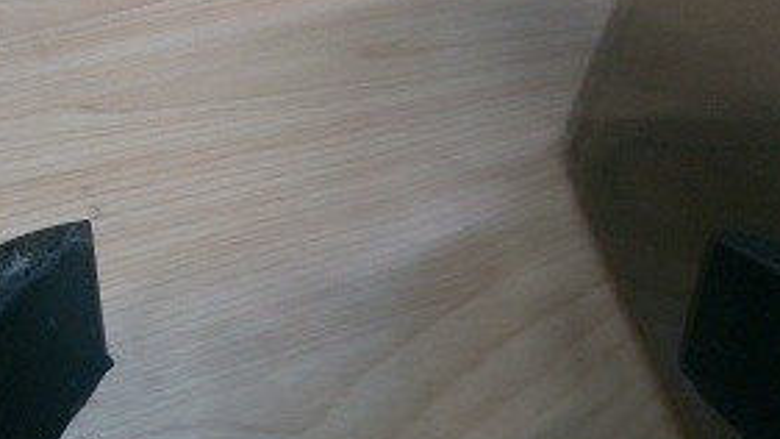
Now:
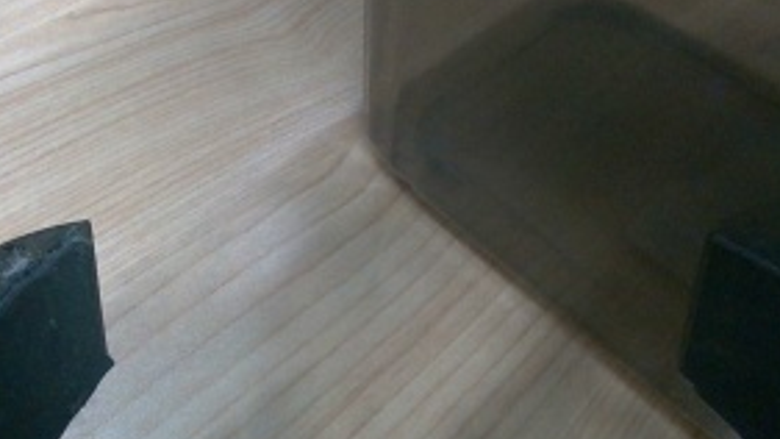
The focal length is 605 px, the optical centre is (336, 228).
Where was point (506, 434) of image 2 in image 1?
out of view
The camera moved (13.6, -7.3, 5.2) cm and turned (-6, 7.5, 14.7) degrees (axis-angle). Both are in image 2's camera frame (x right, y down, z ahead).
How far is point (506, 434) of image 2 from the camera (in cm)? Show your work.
Match in image 1: out of view, so can't triangulate
Estimated depth ~ 13.0 cm
